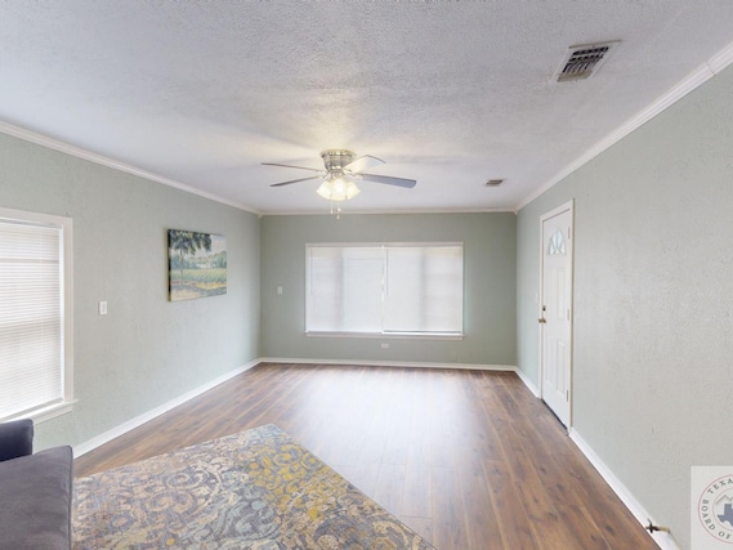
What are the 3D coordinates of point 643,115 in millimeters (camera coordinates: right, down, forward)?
(1652, -951, 2152)

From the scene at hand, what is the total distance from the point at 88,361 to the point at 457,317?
4.59 metres

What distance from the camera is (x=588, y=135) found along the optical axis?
258 centimetres

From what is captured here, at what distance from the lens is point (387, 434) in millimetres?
3393

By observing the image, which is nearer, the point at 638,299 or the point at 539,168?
the point at 638,299

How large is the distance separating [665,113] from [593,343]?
1694 millimetres

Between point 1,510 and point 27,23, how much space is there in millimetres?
1957

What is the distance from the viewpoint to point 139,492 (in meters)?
2.52

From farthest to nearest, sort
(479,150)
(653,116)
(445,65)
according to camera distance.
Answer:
1. (479,150)
2. (653,116)
3. (445,65)

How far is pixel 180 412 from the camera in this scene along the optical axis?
3964mm

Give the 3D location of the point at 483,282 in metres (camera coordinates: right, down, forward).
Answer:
(1.82, 0.12, 5.64)

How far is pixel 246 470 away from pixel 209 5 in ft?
9.47

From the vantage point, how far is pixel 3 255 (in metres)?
2.54

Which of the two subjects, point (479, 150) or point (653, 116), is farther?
point (479, 150)

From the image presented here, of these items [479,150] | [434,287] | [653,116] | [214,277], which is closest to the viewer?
[653,116]

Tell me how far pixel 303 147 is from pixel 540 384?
3735 mm

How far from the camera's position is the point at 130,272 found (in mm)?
3559

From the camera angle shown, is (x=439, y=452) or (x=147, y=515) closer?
(x=147, y=515)

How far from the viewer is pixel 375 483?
2.60 meters

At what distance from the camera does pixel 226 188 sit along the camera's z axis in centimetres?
438

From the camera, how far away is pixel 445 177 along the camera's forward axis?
375cm

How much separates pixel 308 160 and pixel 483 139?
1.44 metres

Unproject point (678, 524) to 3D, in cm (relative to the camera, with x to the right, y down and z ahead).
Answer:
(160, 129, 185)
